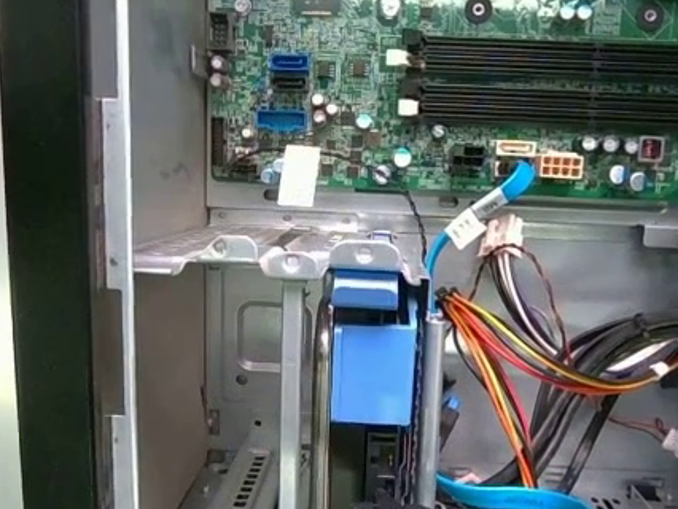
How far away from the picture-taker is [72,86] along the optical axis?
5.53 inches

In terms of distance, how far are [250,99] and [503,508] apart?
7.93 inches

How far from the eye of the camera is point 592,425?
305mm

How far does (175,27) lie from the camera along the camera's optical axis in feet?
0.832

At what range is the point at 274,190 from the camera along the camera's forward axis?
0.302 meters

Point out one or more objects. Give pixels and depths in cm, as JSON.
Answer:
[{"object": "disk", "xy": [373, 365], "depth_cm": 16.0}]

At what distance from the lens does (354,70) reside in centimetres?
28.4

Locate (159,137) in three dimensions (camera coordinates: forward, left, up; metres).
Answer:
(0.244, 0.068, 0.044)

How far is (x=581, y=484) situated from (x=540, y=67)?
209 millimetres

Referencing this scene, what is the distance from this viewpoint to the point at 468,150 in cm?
27.9

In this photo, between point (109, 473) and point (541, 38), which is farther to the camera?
point (541, 38)

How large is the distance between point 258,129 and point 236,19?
48mm

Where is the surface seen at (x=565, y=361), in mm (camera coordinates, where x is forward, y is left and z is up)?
(262, -96, -46)

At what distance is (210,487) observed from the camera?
0.290 m

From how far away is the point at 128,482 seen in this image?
0.517 feet

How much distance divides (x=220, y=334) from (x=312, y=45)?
147 millimetres

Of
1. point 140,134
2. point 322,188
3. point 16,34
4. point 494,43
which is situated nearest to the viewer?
point 16,34

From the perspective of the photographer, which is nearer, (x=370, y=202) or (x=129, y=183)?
(x=129, y=183)
